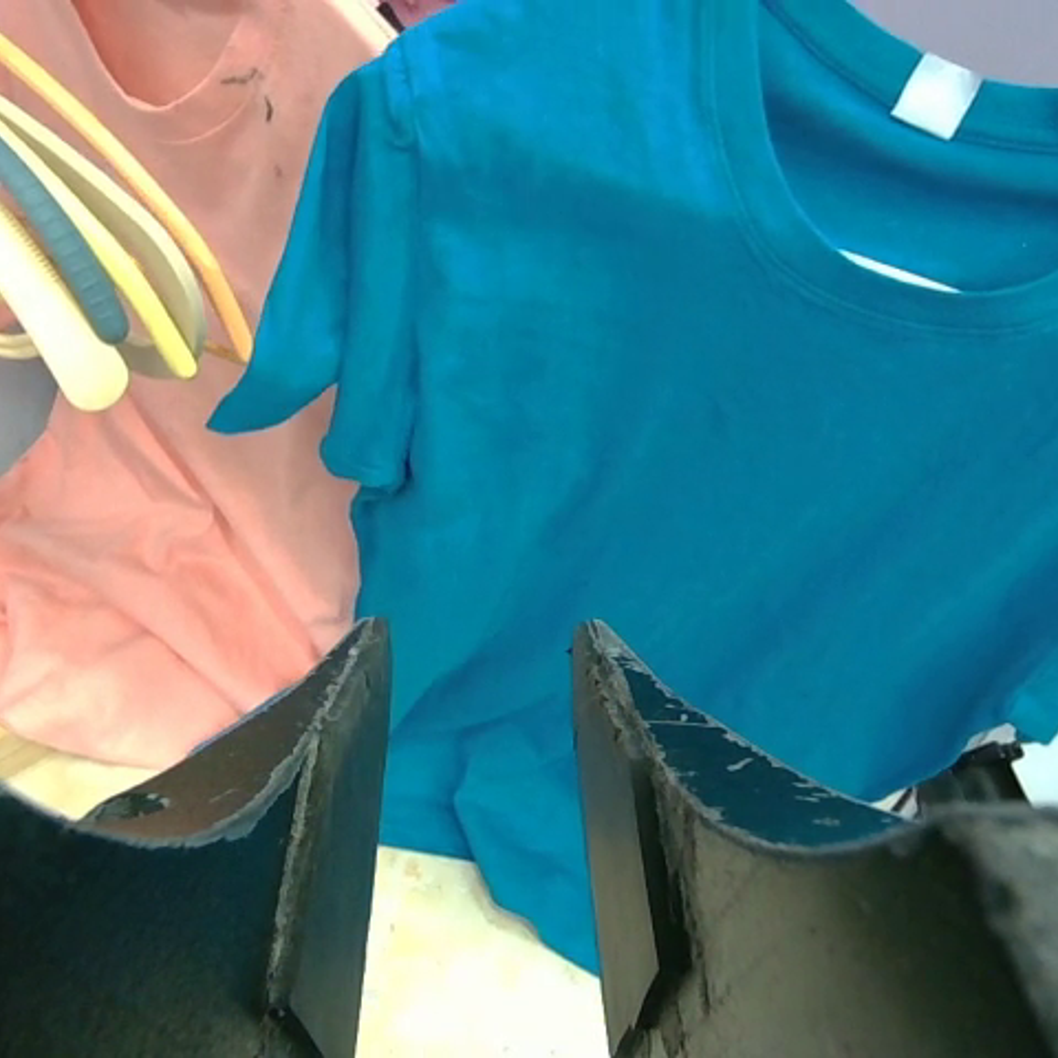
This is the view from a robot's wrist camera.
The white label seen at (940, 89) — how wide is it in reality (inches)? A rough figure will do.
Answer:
Looks like 1 in.
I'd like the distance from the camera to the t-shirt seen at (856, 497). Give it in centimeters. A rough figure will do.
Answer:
The t-shirt seen at (856, 497) sits about 40 cm away.
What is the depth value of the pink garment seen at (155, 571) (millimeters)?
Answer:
642 mm.
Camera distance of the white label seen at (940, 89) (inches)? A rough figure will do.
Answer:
Maybe 13 in.
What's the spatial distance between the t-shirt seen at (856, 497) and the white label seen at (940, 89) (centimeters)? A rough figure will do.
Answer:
It's about 17 cm.
